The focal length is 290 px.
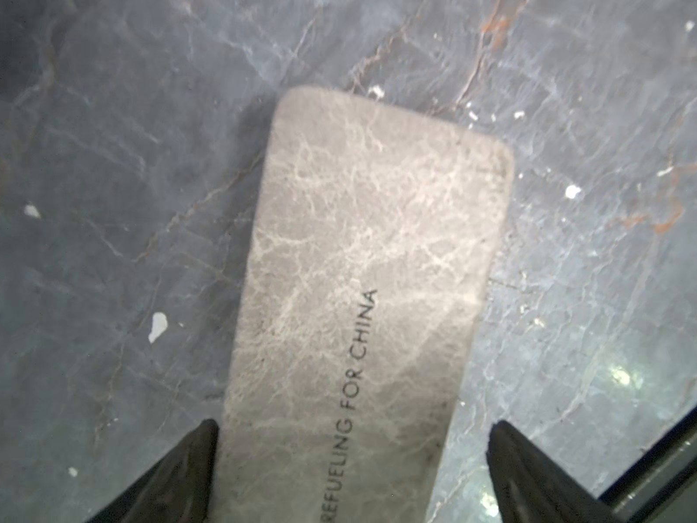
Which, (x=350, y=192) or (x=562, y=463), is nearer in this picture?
(x=350, y=192)

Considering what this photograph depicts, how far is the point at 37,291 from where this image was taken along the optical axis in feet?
0.350

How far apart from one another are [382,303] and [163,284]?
0.083 meters

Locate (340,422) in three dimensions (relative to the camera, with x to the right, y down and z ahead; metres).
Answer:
(-0.002, 0.042, 0.080)

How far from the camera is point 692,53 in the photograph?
109 millimetres

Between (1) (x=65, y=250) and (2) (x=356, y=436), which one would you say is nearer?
(2) (x=356, y=436)

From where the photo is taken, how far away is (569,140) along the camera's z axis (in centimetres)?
11.0

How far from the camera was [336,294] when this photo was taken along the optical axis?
0.078 metres

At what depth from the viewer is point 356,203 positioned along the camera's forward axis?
0.076m

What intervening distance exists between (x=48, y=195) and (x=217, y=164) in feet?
0.188

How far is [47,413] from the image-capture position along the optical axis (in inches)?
4.43

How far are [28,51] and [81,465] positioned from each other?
0.455 ft

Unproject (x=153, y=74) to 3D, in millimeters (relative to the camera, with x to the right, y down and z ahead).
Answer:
(-65, -58, 100)

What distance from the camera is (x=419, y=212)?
7.7cm

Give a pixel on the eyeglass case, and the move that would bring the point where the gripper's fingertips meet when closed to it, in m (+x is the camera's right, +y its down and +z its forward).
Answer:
(376, 253), offset (0.004, -0.054, -0.017)

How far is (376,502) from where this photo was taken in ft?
0.275

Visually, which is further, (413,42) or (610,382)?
(610,382)

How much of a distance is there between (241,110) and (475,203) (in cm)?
8.3
